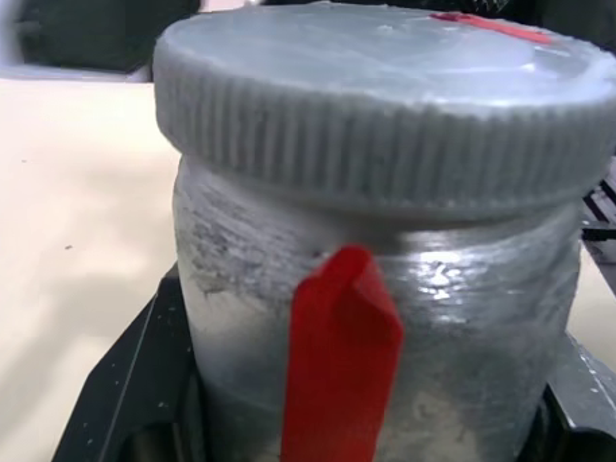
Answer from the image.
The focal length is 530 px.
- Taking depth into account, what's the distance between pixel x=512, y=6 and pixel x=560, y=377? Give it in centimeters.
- About 8.8 cm.
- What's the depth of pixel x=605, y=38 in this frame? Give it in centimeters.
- About 8.5 cm.
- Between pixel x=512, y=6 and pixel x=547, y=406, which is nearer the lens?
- Pixel x=547, y=406.
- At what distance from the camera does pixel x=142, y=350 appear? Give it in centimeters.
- About 6.5 cm.
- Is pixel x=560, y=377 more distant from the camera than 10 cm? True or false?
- False.
